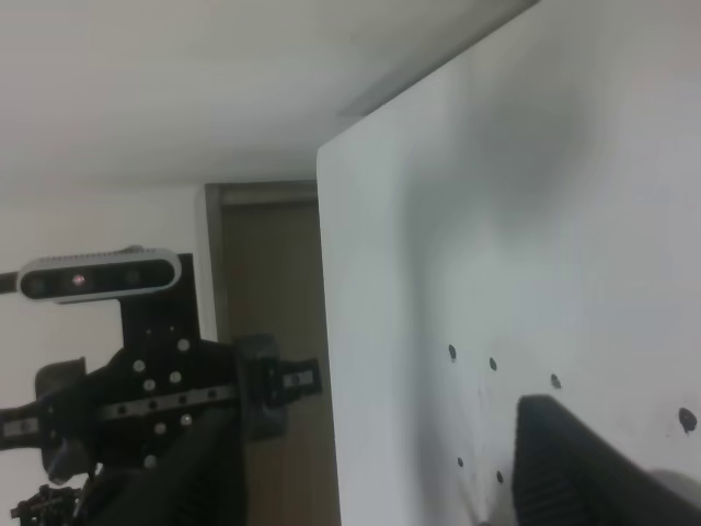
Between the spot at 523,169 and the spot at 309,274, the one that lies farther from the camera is the spot at 309,274.
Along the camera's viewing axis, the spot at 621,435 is 324 millimeters out.
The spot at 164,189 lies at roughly 906 millimeters from the camera.
